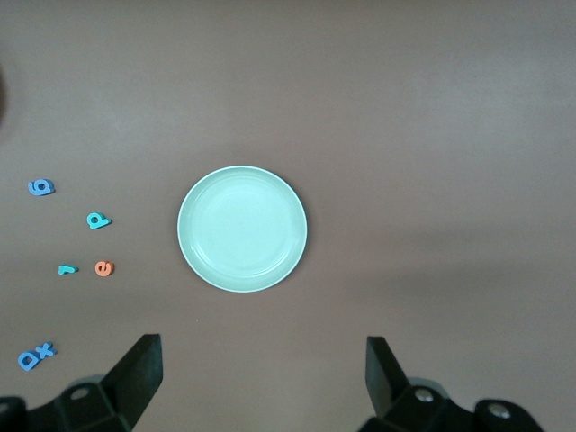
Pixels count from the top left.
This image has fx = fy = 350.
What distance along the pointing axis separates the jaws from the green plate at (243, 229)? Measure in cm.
39.6

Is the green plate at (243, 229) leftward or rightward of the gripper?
left

